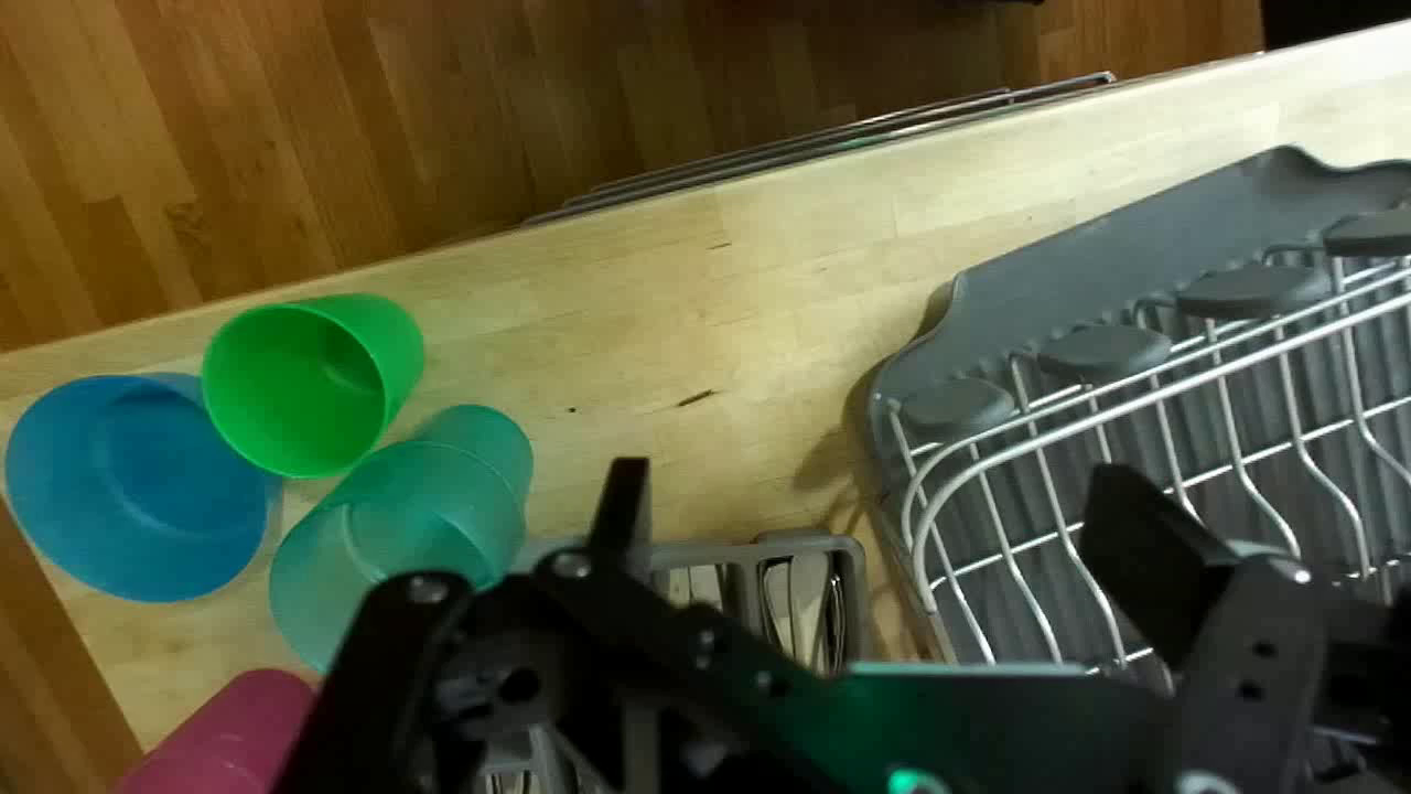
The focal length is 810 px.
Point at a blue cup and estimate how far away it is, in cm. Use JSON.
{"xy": [133, 497], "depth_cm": 43.4}
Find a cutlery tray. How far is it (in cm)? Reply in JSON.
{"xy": [810, 540], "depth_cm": 42.4}
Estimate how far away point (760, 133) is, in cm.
123.9
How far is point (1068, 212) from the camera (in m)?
0.409
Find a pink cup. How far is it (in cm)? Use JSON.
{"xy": [237, 732], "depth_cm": 41.4}
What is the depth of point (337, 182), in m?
1.238
